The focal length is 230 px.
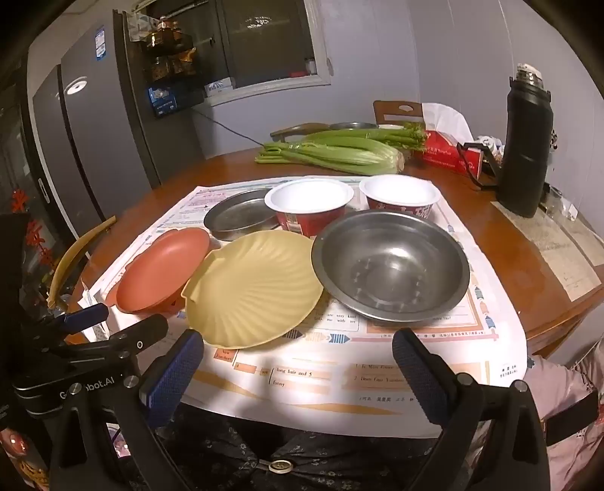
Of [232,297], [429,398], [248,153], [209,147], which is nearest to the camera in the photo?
[429,398]

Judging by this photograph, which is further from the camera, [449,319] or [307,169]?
[307,169]

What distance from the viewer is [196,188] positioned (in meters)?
0.519

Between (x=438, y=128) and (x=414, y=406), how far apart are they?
1.898 feet

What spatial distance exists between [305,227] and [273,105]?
1.376 meters

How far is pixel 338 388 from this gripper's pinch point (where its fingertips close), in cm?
6.6

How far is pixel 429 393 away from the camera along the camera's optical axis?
67mm

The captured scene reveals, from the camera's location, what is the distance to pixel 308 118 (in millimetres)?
1281

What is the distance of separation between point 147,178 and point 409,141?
1.049 metres

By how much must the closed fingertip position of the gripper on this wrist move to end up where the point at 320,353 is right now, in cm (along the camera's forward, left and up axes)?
(4.6, -1.5, -3.5)

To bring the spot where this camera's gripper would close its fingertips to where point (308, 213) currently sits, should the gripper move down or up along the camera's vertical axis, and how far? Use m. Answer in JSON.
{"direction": "up", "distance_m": 0.088}

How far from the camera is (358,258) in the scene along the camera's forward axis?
24.5cm

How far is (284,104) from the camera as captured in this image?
1217 mm

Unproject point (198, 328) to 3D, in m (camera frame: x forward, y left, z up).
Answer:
(0.186, 0.089, -0.057)

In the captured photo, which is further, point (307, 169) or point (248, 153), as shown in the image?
point (248, 153)

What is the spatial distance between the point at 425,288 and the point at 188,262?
0.910 ft

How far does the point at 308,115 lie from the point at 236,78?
55.9cm

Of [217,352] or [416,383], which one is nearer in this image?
[416,383]

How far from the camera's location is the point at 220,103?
1180 millimetres

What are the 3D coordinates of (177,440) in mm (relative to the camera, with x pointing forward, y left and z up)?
(193, 151, -218)

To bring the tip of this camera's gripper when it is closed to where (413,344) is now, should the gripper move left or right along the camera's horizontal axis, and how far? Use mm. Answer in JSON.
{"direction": "right", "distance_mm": 48}

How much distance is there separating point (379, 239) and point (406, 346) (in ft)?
0.561

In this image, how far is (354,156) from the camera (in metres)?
0.426

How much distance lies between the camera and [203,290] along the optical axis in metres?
0.232

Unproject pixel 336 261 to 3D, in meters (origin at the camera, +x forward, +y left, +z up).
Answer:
(0.226, -0.037, 0.002)

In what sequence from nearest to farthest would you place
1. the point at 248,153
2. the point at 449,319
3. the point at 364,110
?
the point at 449,319 < the point at 248,153 < the point at 364,110

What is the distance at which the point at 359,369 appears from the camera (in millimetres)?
160
